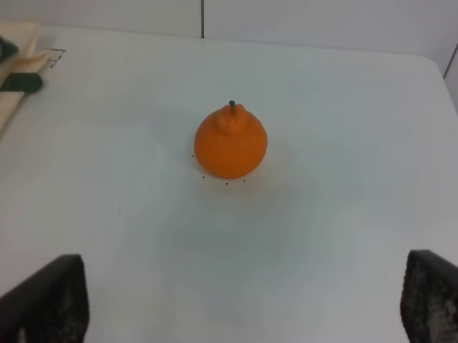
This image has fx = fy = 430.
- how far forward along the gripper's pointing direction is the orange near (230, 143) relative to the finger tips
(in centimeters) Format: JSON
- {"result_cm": 33.3}
